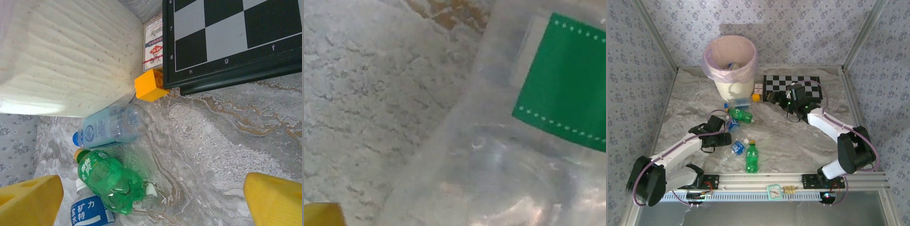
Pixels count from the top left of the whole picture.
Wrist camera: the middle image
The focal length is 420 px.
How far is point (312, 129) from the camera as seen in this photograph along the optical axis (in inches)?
4.67

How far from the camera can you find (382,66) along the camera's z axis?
0.11 meters

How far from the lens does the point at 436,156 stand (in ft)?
0.39

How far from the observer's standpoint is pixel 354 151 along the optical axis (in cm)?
12.0

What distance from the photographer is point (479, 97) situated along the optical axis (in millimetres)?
114

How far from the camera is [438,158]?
11.8 centimetres

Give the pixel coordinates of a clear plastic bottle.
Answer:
(587, 131)

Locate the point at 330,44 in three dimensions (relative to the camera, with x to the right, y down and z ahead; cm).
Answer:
(-3.2, -1.8, 11.3)

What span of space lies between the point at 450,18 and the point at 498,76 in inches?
0.77

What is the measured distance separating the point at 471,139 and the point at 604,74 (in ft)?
0.15

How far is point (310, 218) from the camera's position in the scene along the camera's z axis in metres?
0.09

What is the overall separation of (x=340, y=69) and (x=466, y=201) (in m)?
0.05

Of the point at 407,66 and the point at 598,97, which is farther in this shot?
the point at 407,66

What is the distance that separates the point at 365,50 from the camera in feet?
0.37

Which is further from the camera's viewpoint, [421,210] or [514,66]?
[421,210]

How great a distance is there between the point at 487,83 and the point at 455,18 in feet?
0.06

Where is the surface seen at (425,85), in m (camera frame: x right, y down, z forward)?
(-0.008, -0.007, 0.115)
